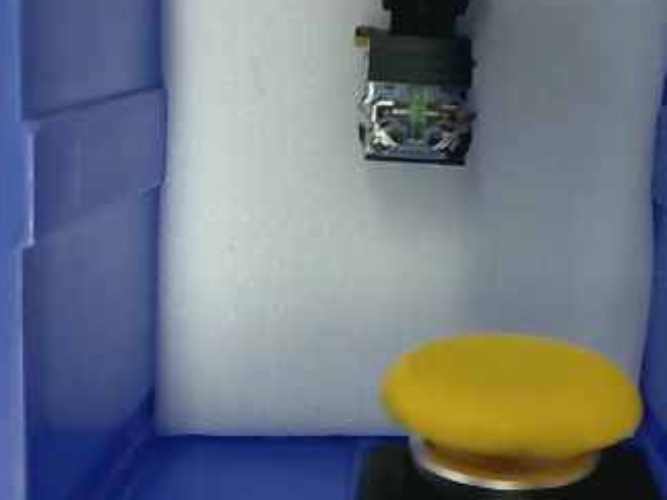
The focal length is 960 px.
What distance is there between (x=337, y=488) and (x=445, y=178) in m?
0.11

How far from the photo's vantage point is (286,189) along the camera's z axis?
33.4 centimetres

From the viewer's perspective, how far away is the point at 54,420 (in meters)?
0.26

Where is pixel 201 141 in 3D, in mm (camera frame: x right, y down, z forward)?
(-45, -37, 333)

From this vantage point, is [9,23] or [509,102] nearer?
[9,23]

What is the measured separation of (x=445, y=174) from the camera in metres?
0.33

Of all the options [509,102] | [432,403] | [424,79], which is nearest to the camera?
[432,403]

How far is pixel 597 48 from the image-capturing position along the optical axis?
315mm

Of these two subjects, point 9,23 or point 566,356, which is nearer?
point 566,356

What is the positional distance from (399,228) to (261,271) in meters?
0.05

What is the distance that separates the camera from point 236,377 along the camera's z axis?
350mm

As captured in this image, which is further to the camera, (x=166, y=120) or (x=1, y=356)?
(x=166, y=120)

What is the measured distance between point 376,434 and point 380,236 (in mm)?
71

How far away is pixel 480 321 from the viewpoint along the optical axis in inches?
13.36

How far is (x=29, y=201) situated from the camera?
234mm

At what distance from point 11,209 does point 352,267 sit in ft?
0.44

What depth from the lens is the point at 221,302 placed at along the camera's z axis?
0.34 metres

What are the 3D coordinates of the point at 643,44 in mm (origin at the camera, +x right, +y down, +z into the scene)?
(105, -69, 312)

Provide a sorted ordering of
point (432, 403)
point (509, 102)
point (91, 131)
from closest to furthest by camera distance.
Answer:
point (432, 403) < point (91, 131) < point (509, 102)

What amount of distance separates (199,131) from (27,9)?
4.26 inches

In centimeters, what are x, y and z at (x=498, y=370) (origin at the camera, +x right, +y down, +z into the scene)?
(2.5, 1.9, 14.8)

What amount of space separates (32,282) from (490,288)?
0.16 meters

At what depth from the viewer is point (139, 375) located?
33.3 cm
